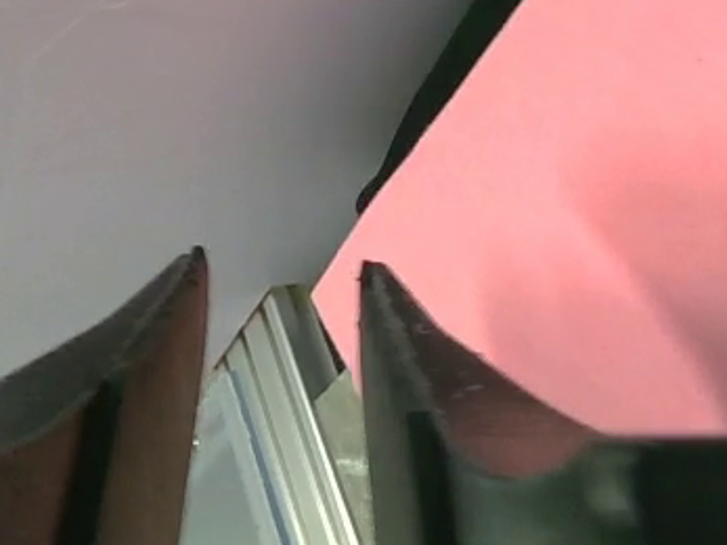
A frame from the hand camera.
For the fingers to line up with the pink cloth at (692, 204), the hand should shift 77 millimetres right.
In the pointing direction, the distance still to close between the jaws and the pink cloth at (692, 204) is 15 millimetres.
